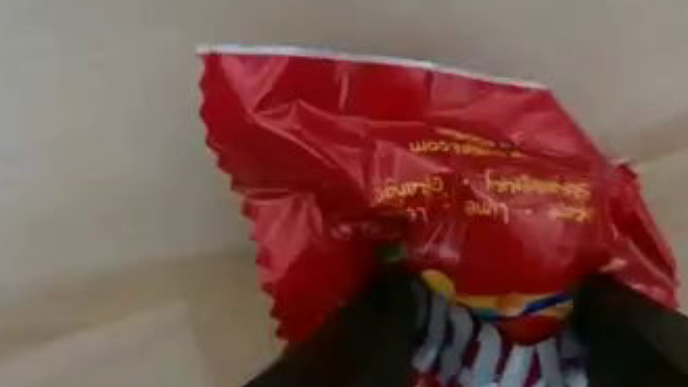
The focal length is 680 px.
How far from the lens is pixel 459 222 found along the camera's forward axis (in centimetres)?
8.7

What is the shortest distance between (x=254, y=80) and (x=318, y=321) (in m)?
0.033

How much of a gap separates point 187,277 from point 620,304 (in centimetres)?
6.4

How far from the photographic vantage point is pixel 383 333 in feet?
0.285

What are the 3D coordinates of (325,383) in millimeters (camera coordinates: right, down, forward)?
(-2, 19, 70)

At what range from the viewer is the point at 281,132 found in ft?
0.281

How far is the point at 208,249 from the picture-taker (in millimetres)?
106

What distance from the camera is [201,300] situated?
0.352 ft

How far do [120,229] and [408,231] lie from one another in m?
0.045

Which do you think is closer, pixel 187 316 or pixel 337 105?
pixel 337 105

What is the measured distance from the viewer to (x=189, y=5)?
100 mm

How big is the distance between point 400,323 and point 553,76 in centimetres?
4.4

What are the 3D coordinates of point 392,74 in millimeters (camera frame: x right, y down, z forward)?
(6, -15, 87)

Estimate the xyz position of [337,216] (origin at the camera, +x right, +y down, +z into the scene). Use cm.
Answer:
(-0.1, 0.3, 9.1)

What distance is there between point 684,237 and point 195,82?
0.262ft

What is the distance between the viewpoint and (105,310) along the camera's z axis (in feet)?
0.354

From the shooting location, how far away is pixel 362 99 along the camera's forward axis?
87 mm

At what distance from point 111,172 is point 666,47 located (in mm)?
86

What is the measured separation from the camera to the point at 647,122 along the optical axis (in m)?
0.101
